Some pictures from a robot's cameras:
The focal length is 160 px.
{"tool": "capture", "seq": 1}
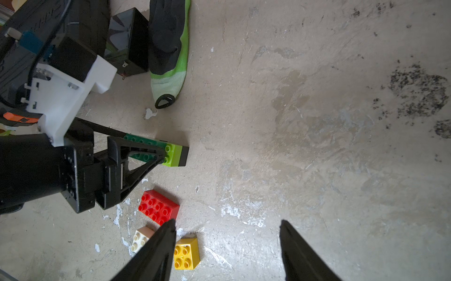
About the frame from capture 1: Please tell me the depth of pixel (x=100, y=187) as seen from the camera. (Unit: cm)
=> Roughly 16.1 centimeters.
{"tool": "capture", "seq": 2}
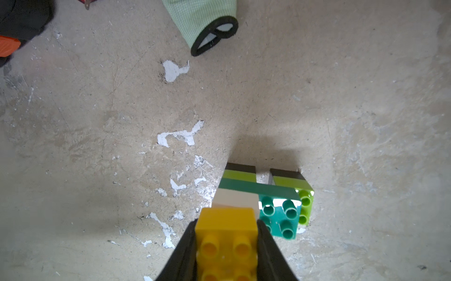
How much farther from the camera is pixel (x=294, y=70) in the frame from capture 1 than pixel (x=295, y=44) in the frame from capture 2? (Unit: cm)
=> 7.6 centimeters.
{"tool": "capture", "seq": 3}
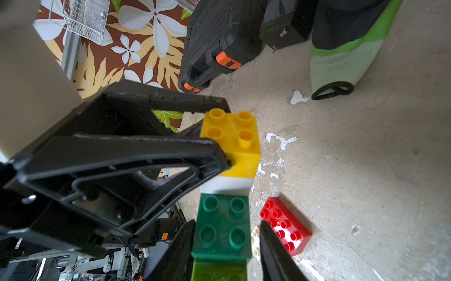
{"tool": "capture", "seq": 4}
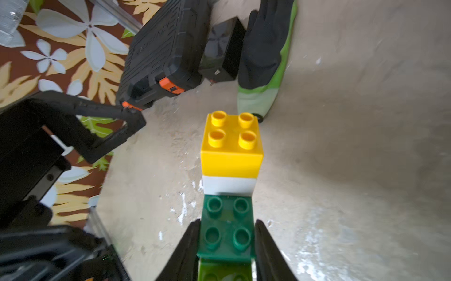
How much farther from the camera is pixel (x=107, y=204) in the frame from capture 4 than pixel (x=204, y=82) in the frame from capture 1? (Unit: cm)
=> 28.5 centimeters.
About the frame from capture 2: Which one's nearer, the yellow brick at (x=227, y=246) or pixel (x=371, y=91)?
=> The yellow brick at (x=227, y=246).
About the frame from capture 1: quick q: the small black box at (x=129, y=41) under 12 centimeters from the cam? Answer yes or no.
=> No.
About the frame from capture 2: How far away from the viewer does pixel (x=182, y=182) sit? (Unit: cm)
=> Roughly 19.3 centimeters.
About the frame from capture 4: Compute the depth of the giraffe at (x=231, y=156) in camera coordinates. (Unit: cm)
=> Roughly 7.9 centimeters.
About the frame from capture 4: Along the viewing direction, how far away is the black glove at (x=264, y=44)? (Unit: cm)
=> Roughly 27.0 centimeters.
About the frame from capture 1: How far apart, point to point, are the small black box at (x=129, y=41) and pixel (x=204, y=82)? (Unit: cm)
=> Roughly 15.4 centimeters.
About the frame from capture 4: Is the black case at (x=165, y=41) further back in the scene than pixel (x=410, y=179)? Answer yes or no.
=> Yes.
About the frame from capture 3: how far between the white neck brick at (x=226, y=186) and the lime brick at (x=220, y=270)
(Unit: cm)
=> Roughly 3.9 centimeters.
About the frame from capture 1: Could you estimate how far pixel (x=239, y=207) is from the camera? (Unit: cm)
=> Roughly 22.9 centimeters.
